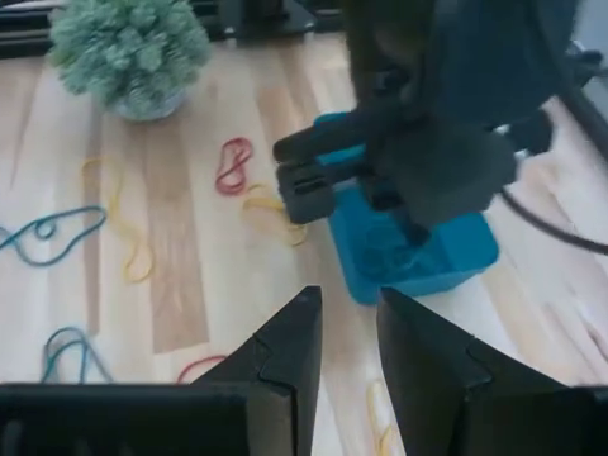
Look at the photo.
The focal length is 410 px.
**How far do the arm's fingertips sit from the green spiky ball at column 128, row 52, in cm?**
35.4 cm.

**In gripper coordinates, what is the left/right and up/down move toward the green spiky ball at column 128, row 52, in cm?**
17.4 cm to the left, 7.6 cm up.

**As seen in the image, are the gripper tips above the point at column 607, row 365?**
Yes.

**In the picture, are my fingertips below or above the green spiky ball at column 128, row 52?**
Below.

